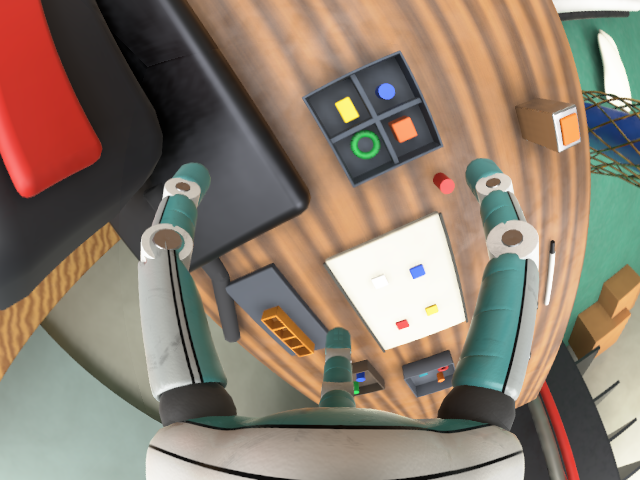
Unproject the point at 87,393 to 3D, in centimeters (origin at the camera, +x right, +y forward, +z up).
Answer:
(-104.9, 65.9, -69.2)

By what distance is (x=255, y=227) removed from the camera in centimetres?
30.9

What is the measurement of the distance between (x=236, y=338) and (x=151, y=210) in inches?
11.74

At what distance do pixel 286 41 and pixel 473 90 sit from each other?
0.771 feet

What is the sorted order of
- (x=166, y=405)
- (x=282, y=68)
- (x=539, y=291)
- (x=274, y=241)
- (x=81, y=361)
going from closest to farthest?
(x=166, y=405)
(x=282, y=68)
(x=274, y=241)
(x=539, y=291)
(x=81, y=361)

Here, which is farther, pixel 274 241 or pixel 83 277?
pixel 83 277

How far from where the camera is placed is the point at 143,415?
0.86m

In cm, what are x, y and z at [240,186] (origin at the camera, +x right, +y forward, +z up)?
(-9.2, 28.1, 6.2)

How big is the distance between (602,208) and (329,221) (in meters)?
2.26

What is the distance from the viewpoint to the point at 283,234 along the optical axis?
370 millimetres

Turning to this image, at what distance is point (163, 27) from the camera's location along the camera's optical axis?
179mm

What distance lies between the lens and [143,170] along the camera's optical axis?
200 mm

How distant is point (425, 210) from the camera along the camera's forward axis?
334 millimetres

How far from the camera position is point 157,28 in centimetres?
17.8

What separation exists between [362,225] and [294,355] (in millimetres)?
329

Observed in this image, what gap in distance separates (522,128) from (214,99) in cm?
38.8

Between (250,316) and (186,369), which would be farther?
(250,316)

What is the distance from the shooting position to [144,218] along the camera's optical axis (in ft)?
1.02

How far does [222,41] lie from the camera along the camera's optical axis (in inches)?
9.10

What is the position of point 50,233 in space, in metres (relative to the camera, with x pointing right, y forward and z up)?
(-0.180, 0.103, 0.004)

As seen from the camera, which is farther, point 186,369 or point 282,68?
point 282,68

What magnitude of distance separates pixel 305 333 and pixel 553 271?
20.45 inches

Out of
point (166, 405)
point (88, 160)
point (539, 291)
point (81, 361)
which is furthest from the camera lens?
point (81, 361)
